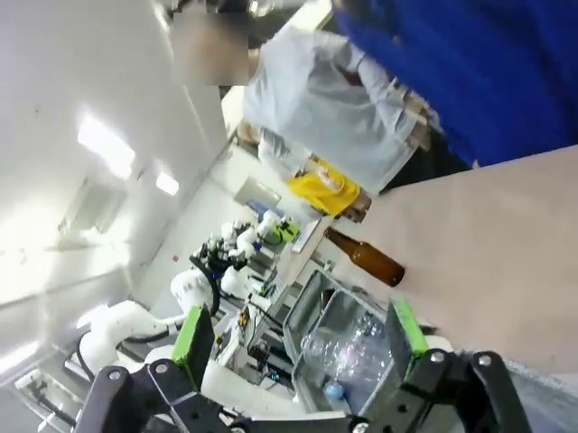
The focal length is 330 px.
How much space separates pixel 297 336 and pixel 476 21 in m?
0.89

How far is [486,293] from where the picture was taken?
0.40 meters

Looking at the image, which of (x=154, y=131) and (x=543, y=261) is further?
(x=154, y=131)

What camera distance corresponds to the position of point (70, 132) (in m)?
2.08

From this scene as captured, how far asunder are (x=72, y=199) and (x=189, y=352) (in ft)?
10.09

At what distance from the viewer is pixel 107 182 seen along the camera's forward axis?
2.90m

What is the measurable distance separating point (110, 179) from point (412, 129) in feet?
9.78

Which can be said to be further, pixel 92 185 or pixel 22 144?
pixel 92 185

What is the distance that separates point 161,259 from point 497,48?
5.21 metres

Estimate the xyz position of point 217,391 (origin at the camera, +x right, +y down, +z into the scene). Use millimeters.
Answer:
(-205, 475, 820)

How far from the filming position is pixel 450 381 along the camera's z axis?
3.33 inches

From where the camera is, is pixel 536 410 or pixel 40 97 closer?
pixel 536 410

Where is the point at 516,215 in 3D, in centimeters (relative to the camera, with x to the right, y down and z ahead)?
(35.3, -1.3, 42.5)

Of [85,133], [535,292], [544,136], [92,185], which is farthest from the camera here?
[92,185]

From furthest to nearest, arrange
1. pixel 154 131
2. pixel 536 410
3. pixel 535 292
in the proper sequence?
pixel 154 131 > pixel 535 292 > pixel 536 410

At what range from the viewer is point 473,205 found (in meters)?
0.56

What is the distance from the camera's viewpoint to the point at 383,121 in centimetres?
92.1

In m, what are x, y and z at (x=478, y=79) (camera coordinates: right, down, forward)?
(0.325, -0.248, 0.460)

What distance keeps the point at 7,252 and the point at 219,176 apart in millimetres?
3869

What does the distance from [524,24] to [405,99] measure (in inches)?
21.29

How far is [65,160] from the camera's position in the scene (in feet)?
7.12

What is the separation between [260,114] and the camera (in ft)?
3.44

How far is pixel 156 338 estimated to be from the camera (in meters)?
0.95
